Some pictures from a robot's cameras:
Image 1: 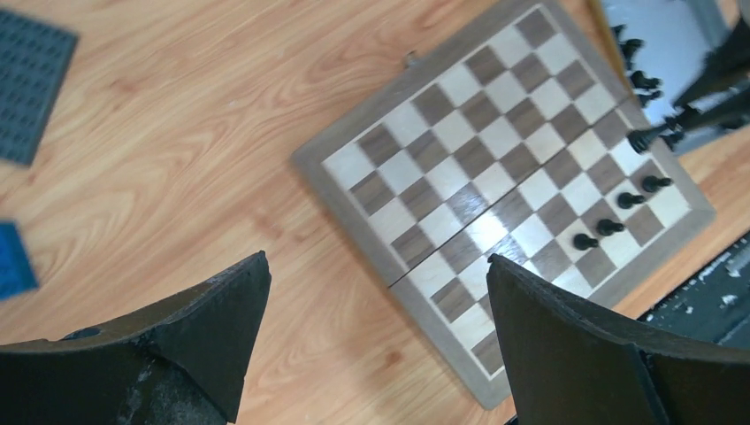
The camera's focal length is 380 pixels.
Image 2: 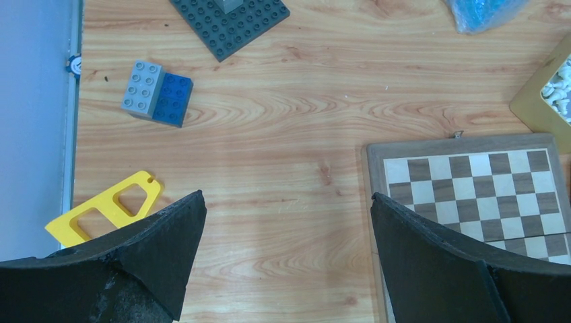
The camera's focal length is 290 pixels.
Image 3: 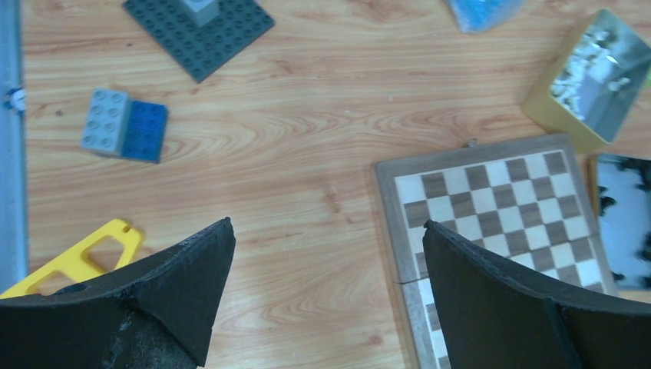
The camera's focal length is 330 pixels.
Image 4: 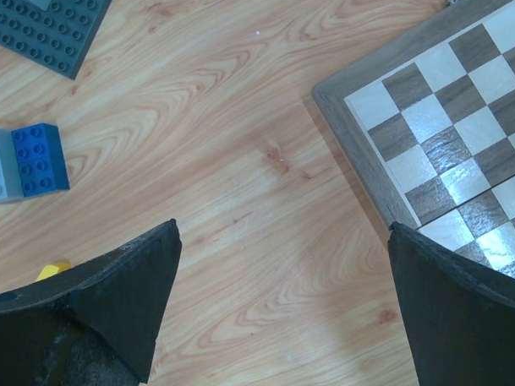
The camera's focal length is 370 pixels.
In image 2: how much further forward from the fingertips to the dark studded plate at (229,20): roughly 33.2 centimetres
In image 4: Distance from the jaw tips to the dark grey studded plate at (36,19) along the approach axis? roughly 26.1 centimetres
